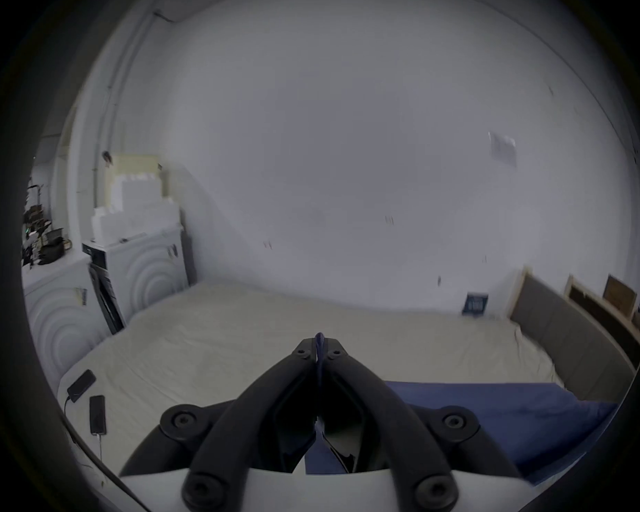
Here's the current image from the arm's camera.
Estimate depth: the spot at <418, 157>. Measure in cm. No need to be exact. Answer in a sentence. Measured from the camera, the spot at <418, 157> is 81 cm away.
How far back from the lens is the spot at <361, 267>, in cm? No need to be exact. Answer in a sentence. The spot at <361, 267> sits 102 cm from the camera.
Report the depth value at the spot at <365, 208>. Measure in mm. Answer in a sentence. The spot at <365, 208> sits 933 mm from the camera.
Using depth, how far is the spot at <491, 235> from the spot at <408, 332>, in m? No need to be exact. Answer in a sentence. The real-world distance between the spot at <491, 235> and the spot at <408, 332> is approximately 0.72 m.
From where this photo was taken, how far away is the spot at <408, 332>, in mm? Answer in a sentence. The z-distance from the camera to the spot at <408, 332> is 794 mm.
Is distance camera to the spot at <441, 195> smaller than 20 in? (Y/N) N
